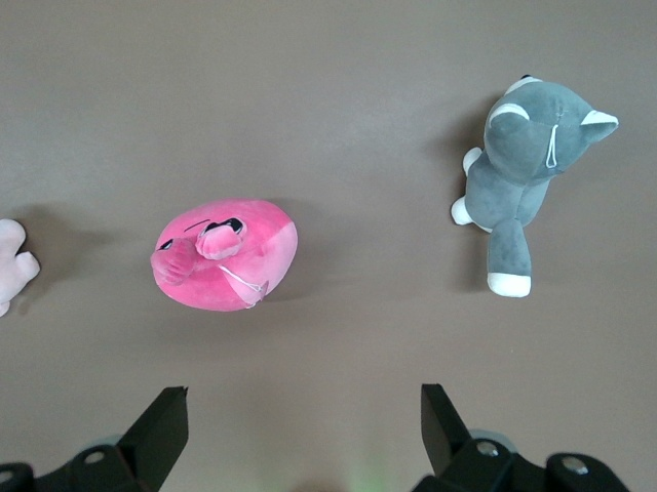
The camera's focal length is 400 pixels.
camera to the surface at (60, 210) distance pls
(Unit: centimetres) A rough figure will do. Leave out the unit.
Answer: 59
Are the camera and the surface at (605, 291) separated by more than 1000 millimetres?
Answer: no
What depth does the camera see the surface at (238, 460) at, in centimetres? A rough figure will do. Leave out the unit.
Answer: 66
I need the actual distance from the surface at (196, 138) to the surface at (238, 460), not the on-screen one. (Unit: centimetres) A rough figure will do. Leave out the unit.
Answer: 53
